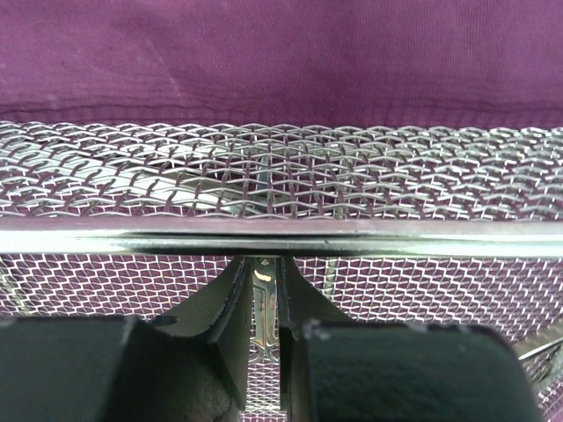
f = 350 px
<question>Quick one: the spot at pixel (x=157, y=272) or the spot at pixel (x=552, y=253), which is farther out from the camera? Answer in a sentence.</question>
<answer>Between the spot at pixel (x=157, y=272) and the spot at pixel (x=552, y=253), the one that lies farther from the camera is the spot at pixel (x=157, y=272).</answer>
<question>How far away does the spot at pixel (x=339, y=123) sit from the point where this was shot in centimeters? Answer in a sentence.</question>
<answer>The estimated depth of the spot at pixel (x=339, y=123) from the camera is 11.8 cm.</answer>
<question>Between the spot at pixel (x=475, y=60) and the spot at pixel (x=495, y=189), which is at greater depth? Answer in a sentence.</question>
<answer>Between the spot at pixel (x=475, y=60) and the spot at pixel (x=495, y=189), the one lying at greater depth is the spot at pixel (x=475, y=60).</answer>
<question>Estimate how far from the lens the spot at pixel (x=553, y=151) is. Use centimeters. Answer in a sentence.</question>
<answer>The picture puts the spot at pixel (x=553, y=151) at a depth of 9.5 cm.</answer>
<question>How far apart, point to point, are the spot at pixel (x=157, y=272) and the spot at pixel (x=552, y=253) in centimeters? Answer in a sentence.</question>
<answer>Measured point to point, the spot at pixel (x=157, y=272) and the spot at pixel (x=552, y=253) are 14.6 cm apart.</answer>
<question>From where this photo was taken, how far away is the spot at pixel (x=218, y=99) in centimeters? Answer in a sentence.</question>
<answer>From the look of it, the spot at pixel (x=218, y=99) is 11.3 cm from the camera.</answer>
